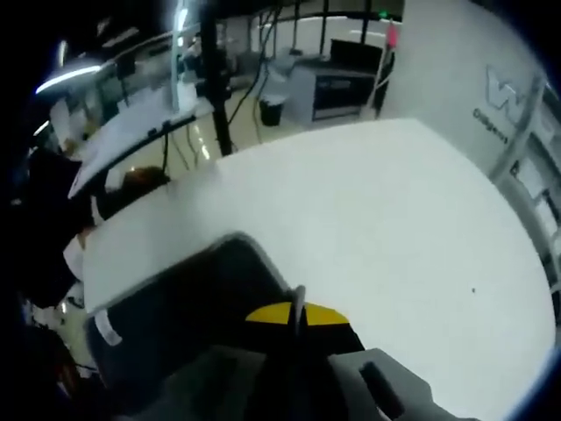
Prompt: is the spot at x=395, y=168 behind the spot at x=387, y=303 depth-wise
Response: Yes.

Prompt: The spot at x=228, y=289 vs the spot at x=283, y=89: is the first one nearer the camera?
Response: Yes.

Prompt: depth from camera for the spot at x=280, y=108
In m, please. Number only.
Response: 1.833

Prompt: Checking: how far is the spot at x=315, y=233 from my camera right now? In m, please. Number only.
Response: 0.242

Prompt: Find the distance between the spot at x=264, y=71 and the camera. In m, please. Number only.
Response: 1.707

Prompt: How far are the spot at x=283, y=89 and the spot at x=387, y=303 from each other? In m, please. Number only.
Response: 2.170

